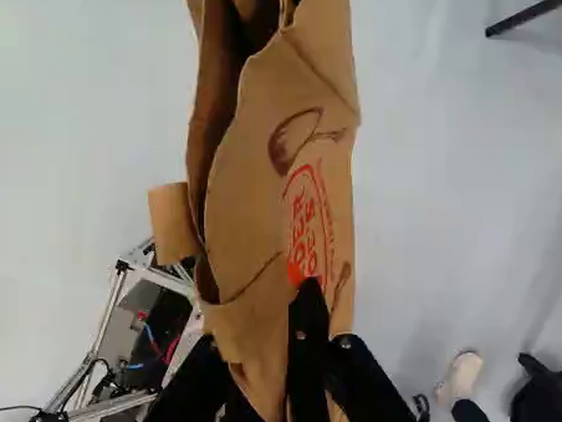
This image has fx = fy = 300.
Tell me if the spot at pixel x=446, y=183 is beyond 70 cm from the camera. Yes.
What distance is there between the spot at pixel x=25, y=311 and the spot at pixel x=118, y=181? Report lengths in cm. 72.3 cm.
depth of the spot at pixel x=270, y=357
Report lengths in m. 0.119 m.
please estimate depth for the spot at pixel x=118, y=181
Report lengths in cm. 111.7 cm.
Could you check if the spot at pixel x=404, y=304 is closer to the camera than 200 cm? Yes.
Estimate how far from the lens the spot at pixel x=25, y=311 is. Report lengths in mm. 1221 mm.
